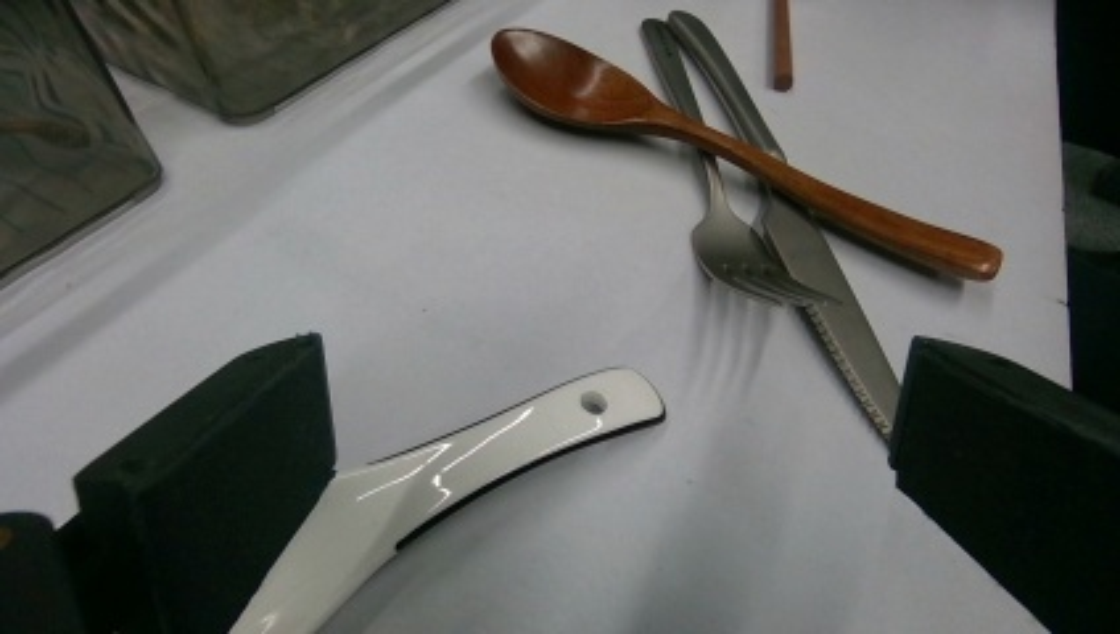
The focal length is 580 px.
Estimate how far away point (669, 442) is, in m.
0.138
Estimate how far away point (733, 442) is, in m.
0.139
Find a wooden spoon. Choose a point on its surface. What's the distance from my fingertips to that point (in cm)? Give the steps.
Where the fingertips would meet: pixel (609, 355), depth ≈ 11.4 cm
Wooden spoon: pixel (569, 85), depth ≈ 20.6 cm
Forward = object depth - fingertip depth = 20.6 - 11.4 = 9.2 cm
Right of the fingertips ≈ -0.6 cm
Down from the fingertips ≈ -9.1 cm
Distance = sqrt(forward^2 + right^2 + down^2) = sqrt(9.2^2 + (-0.6)^2 + (-9.1)^2) = 13.0 cm
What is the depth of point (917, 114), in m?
0.238
